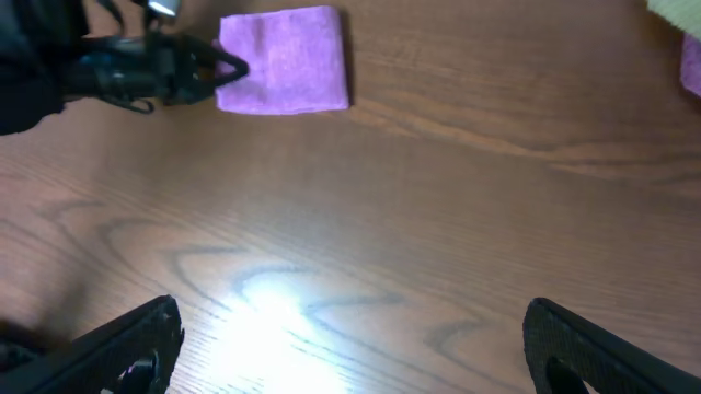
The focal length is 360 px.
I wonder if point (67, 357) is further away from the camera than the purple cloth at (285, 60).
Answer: no
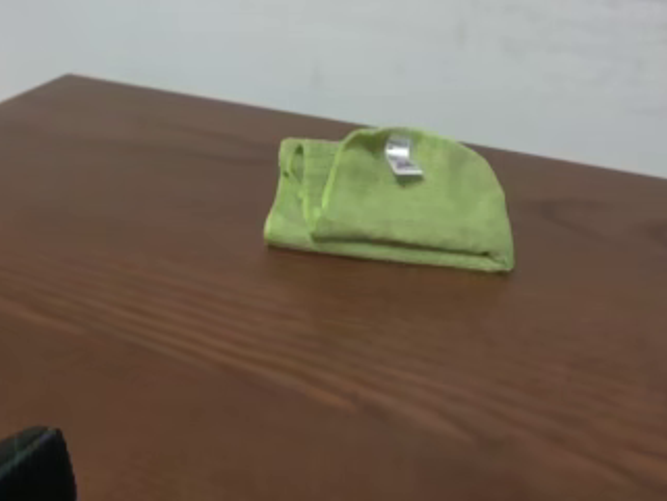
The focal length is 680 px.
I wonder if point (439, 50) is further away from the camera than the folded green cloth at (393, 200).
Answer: yes
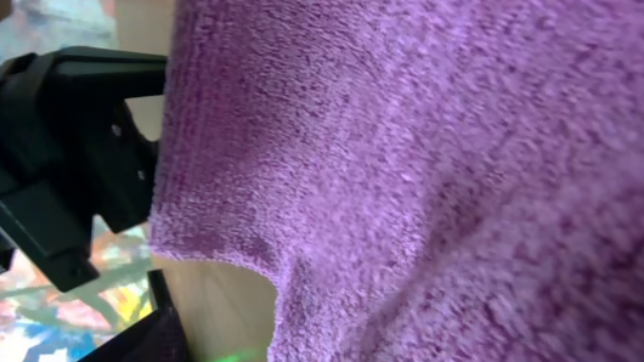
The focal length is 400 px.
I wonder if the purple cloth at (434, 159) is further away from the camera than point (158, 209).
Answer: no
